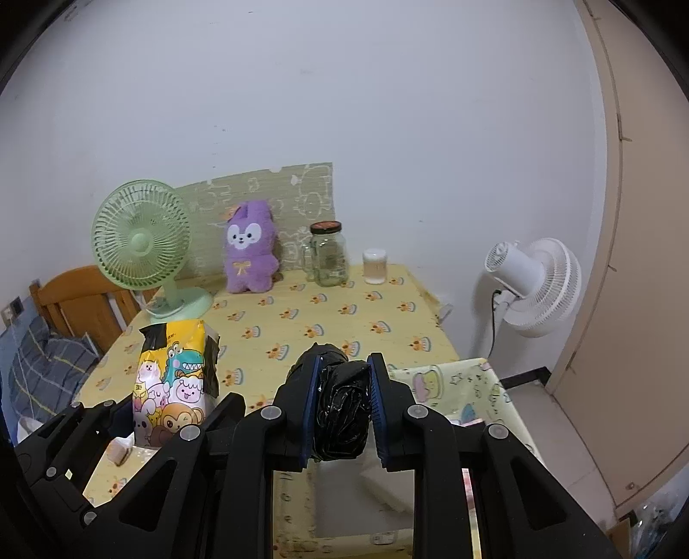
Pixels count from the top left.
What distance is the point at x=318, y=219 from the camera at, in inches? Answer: Depth: 25.8 in.
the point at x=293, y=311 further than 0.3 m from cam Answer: Yes.
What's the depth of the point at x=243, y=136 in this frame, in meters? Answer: 0.534 m from the camera.
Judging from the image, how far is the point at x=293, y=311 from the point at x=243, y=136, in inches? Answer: About 17.6 in, straight-line.
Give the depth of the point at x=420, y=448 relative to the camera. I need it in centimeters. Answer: Close to 6.4 cm.
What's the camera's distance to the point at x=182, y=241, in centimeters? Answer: Close to 43.8 cm.
